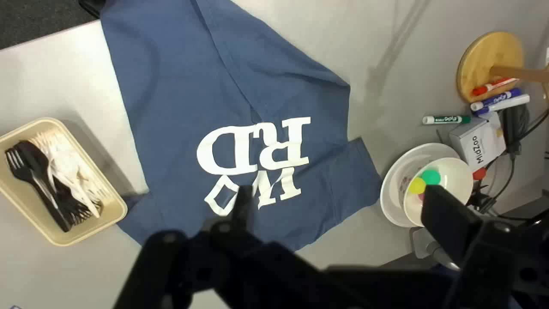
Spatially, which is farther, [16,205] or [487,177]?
[487,177]

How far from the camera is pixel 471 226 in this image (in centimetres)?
12.4

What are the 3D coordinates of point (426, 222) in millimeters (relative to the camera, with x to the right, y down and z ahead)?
(75, 33, 157)

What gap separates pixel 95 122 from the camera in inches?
22.51

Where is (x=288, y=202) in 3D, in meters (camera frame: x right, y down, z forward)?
(0.031, 0.110, 0.732)

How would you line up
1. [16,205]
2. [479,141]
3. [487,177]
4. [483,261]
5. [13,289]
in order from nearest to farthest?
[483,261]
[16,205]
[13,289]
[479,141]
[487,177]

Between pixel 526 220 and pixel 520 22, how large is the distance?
586 millimetres

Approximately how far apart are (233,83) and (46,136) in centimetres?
33.7

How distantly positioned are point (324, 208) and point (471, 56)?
0.468 metres

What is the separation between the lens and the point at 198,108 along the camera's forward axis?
0.601 m

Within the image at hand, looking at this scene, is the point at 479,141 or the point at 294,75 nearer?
the point at 294,75

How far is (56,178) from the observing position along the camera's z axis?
57.4cm

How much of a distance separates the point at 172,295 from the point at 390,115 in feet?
2.287

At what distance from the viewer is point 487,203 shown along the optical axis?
0.875m

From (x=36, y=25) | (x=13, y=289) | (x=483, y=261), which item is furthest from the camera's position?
(x=36, y=25)

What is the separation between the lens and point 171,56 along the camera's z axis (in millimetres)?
557

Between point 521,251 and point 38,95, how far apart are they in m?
0.664

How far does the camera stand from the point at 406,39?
0.649 m

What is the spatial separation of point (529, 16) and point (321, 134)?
53.0 cm

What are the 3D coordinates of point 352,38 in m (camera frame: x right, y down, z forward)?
(0.152, -0.230, 0.621)

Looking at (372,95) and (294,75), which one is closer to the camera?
(294,75)

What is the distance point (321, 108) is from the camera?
25.89 inches

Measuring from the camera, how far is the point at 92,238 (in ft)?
2.138
